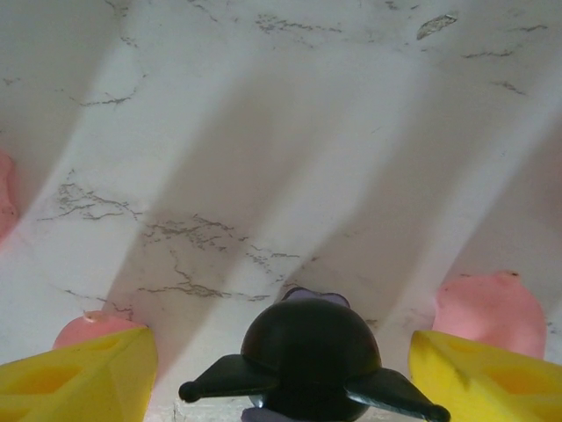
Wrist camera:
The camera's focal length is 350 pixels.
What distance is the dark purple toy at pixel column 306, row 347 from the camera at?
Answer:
Measured from the camera, the dark purple toy at pixel column 306, row 347 is 8 centimeters away.
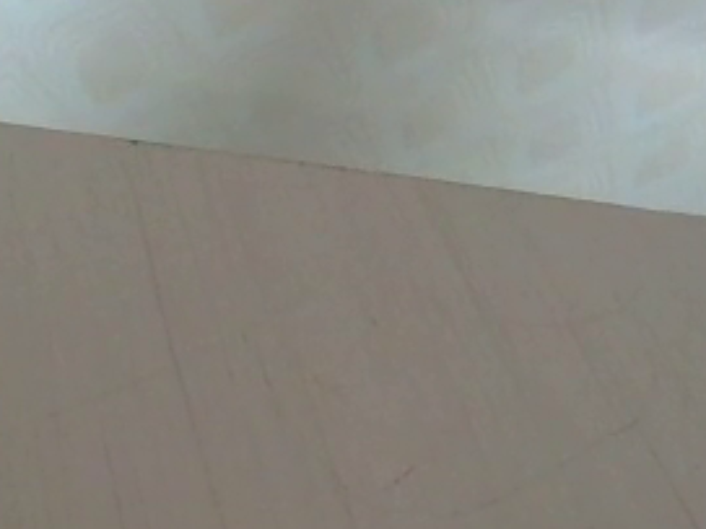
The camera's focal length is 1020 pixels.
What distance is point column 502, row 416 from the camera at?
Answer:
Measured from the camera, point column 502, row 416 is 17 centimeters away.
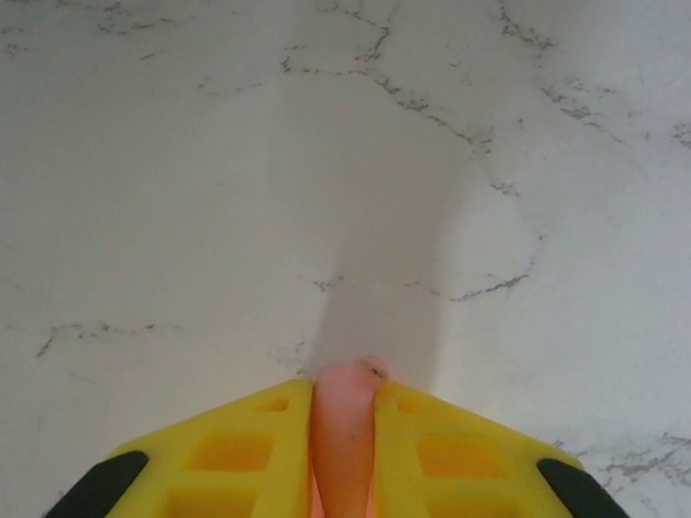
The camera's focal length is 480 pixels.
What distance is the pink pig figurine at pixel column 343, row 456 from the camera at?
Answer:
Measured from the camera, the pink pig figurine at pixel column 343, row 456 is 8 centimeters away.
